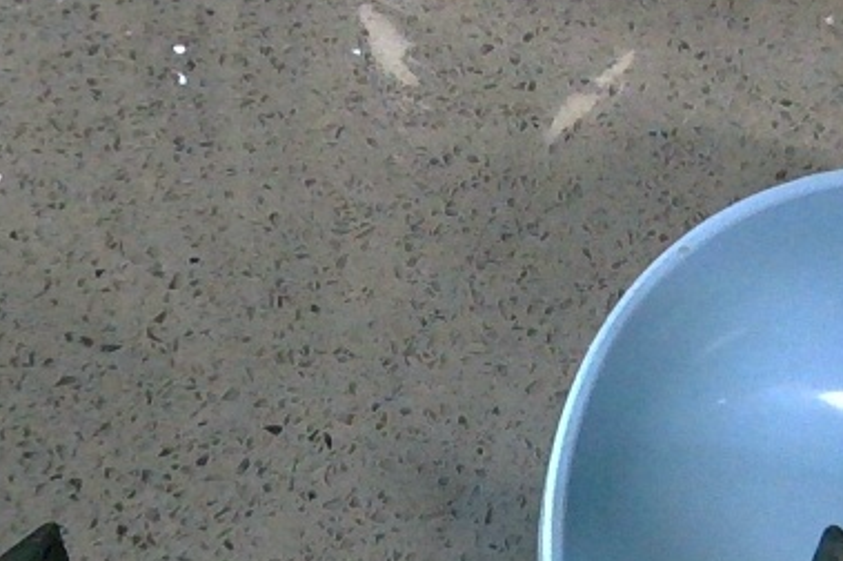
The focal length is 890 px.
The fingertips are 0.08m off the counter.
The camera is 0.18m above the counter.
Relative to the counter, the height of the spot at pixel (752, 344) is 0.02m.
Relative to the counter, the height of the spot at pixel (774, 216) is 0.05m.
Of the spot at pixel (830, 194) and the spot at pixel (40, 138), the spot at pixel (40, 138) is lower.
